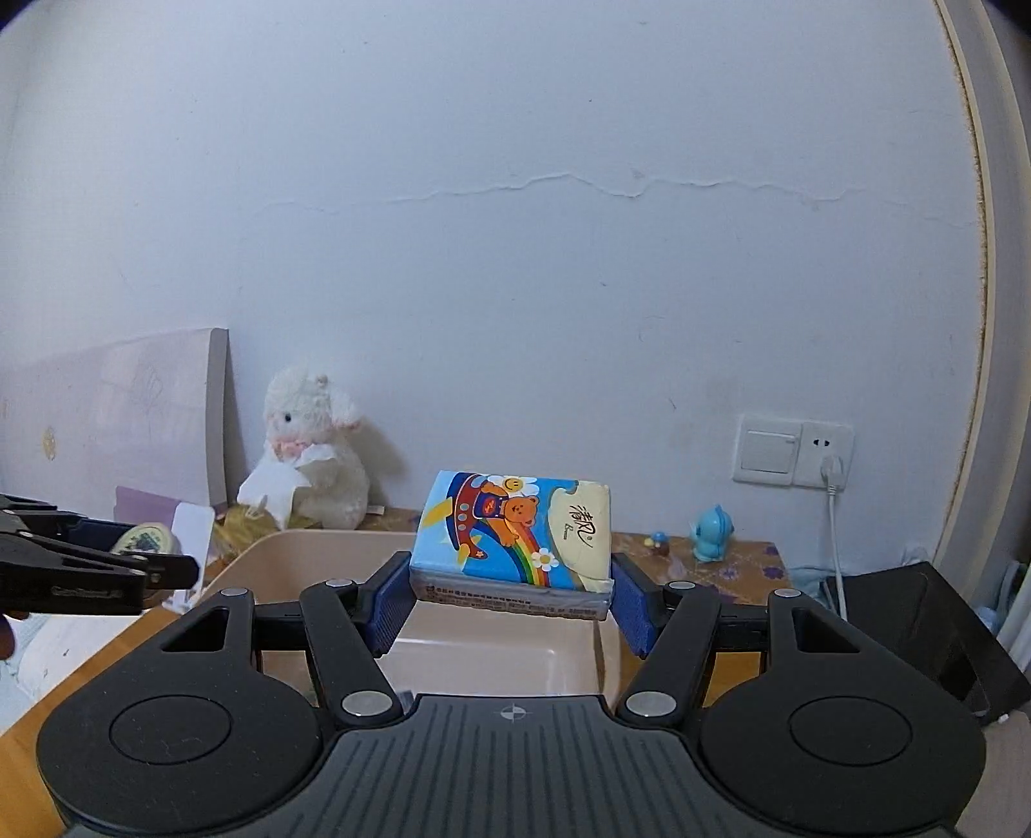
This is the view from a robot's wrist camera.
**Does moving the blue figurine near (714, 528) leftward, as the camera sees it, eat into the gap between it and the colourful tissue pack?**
yes

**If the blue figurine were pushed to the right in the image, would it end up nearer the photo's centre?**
no

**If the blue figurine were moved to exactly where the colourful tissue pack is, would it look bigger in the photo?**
yes

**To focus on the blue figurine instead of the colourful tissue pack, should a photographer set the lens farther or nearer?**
farther

